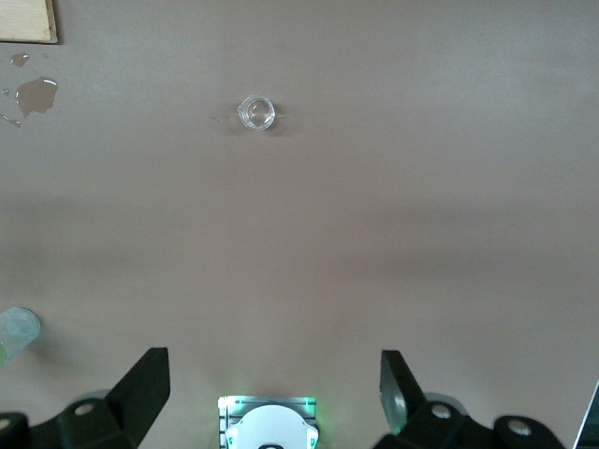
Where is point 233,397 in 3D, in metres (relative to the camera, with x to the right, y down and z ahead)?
(-0.138, 0.344, 0.726)

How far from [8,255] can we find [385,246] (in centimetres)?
65.8

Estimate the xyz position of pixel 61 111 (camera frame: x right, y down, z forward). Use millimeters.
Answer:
(-374, -179, 558)

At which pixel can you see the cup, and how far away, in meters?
[257, 113], 0.565 meters

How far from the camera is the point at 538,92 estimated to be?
56.7cm

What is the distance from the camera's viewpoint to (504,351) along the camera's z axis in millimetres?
710

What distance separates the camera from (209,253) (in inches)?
24.92

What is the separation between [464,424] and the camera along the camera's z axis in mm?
102

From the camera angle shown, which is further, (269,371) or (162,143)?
(269,371)

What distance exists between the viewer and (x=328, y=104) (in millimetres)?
565

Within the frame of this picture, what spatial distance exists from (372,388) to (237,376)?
274 mm

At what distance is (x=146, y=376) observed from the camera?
12.7 centimetres

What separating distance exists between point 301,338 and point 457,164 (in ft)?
1.37

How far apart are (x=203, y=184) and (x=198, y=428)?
51.7 centimetres

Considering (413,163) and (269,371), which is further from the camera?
(269,371)

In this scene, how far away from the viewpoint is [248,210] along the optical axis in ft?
2.00

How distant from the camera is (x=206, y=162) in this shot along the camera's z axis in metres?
0.59

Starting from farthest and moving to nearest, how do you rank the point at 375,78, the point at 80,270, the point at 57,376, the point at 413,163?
the point at 57,376 → the point at 80,270 → the point at 413,163 → the point at 375,78
